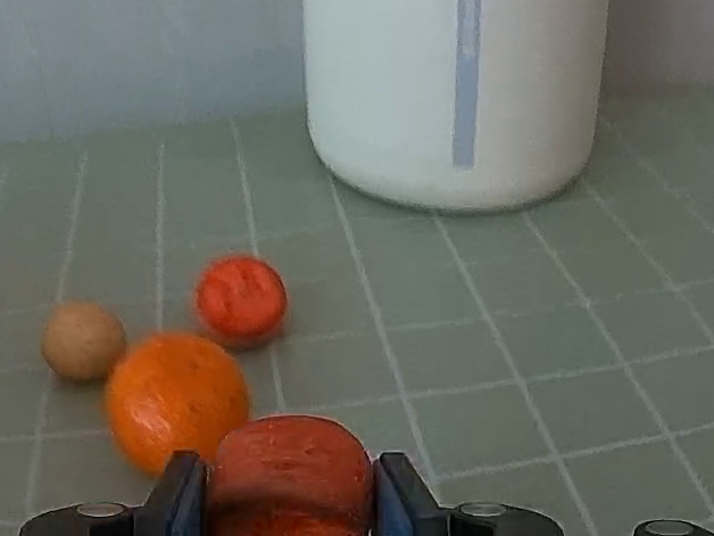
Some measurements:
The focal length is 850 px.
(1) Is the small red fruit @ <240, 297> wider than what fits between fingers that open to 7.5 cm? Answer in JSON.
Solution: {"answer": false}
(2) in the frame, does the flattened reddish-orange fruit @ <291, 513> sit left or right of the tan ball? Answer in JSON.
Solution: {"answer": "right"}
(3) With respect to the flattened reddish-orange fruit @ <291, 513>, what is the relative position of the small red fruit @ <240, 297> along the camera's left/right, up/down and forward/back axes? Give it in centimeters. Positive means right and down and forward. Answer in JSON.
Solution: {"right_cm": -1.6, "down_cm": -2.9, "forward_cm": 13.9}
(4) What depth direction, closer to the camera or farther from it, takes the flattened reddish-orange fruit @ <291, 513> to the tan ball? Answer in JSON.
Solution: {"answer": "farther"}
